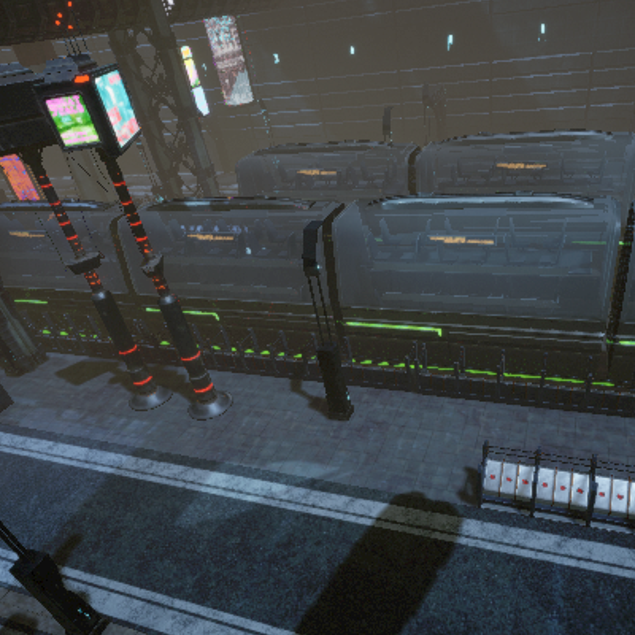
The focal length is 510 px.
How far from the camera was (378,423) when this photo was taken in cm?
1451

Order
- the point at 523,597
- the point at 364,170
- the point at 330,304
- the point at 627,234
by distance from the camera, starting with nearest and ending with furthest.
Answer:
the point at 523,597
the point at 627,234
the point at 330,304
the point at 364,170

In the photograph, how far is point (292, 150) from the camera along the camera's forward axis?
23383 mm

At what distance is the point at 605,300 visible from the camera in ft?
42.6

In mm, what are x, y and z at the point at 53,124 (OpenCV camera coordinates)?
(-5245, -3784, 11698)

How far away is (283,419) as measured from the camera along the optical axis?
1550 cm

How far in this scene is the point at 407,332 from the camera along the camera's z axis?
16.1 metres

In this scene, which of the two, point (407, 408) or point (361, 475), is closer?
point (361, 475)

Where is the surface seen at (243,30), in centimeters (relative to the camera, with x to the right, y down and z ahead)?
(-474, -1943, 3904)

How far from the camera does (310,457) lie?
45.3ft

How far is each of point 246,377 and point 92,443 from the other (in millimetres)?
5108

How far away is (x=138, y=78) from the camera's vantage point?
28.4 meters

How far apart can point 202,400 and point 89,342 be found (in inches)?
271

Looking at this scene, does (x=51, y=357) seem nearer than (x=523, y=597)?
No

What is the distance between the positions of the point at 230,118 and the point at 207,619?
38854 mm

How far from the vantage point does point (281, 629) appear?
9687mm

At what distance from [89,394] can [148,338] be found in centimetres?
299

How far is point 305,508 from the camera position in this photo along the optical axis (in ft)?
40.3

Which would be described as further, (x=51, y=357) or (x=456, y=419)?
(x=51, y=357)

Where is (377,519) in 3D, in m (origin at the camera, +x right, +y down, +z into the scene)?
(1.43, 4.85, 11.52)

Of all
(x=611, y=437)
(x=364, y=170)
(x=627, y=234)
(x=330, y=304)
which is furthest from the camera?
(x=364, y=170)

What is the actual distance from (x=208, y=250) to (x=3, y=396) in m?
8.76

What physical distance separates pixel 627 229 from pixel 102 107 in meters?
13.2
